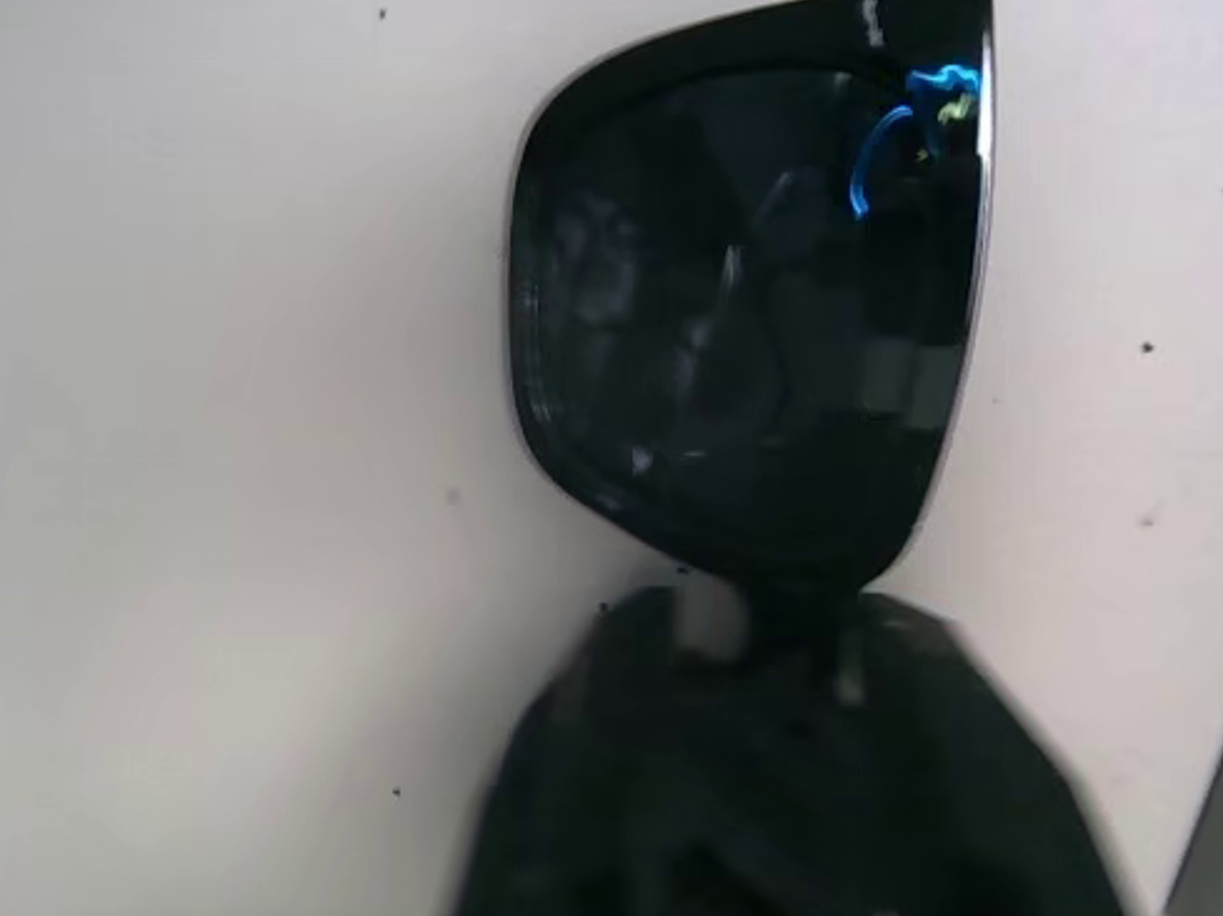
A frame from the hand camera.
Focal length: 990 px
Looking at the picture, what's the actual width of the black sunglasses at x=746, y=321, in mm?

around 52 millimetres

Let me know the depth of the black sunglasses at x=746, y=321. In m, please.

around 0.110 metres

